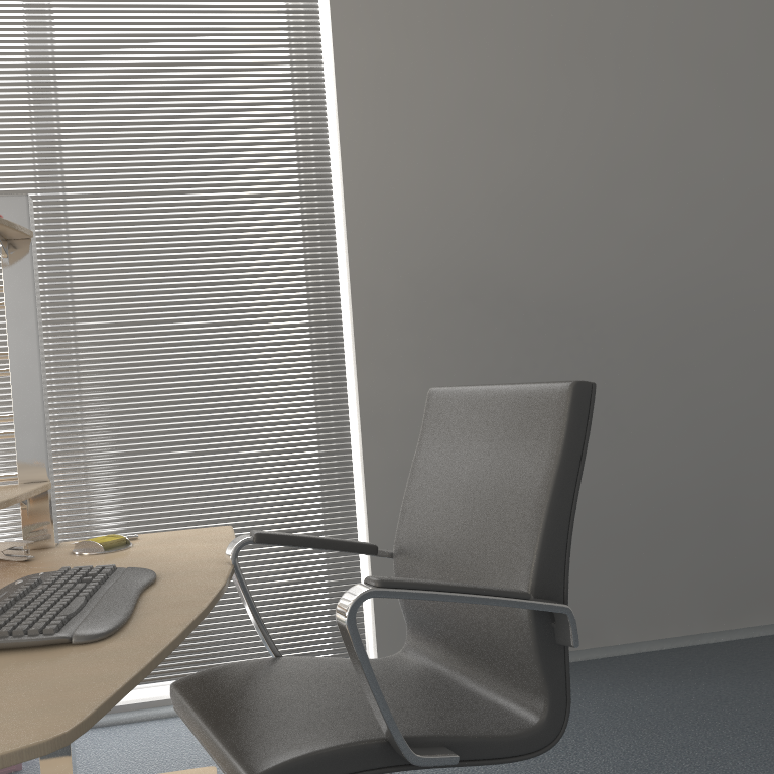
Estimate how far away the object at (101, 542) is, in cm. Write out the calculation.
Opposite edges: (74, 547), (137, 539)
Actual size ≈ 15.0 cm
Apparent size = sqrt((137 - 74)^2 + (547 - 539)^2) = 64 px
Focal length ≈ 890 px
Distance from the camera = focal length * actual size / apparent size = 890 * 15.0 / 64 = 208.6 cm
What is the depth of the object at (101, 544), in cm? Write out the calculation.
Opposite edges: (72, 550), (137, 537)
Actual size ≈ 15.0 cm
Apparent size = sqrt((137 - 72)^2 + (550 - 537)^2) = 66 px
Distance from the camera = focal length * actual size / apparent size = 890 * 15.0 / 66 = 202.3 cm
